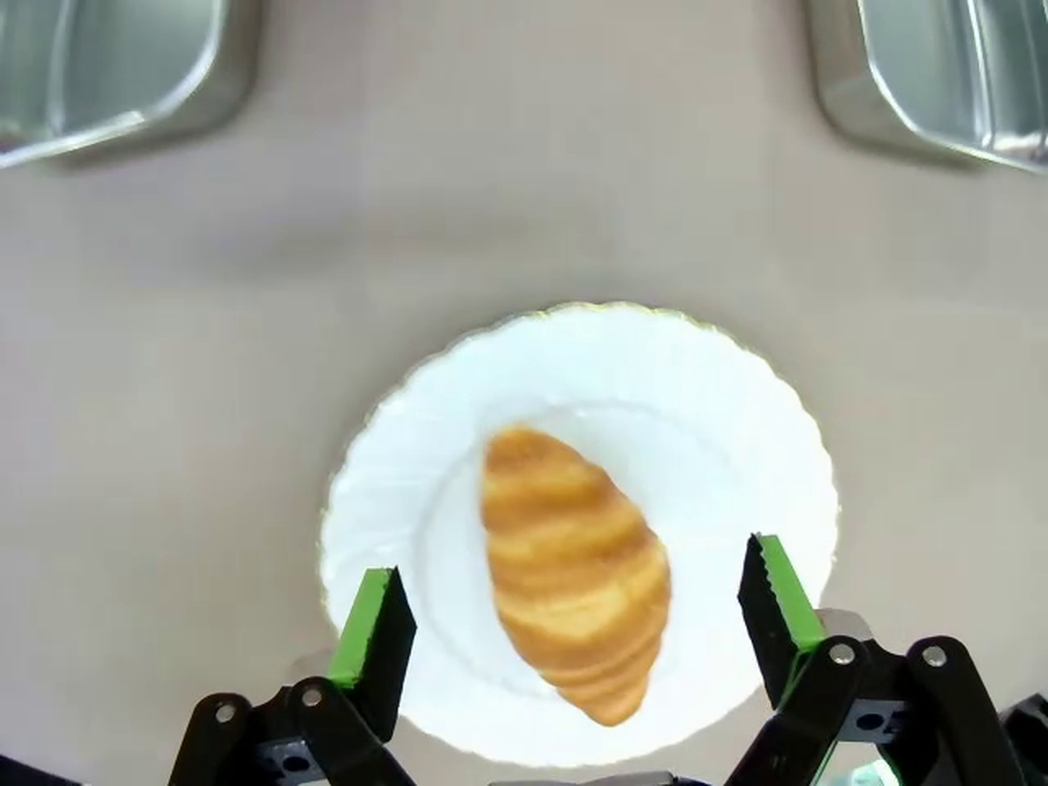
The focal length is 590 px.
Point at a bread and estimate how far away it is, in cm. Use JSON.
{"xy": [577, 567], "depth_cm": 20.5}
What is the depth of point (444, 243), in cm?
21.6
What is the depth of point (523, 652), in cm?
21.9
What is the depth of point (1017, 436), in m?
0.260
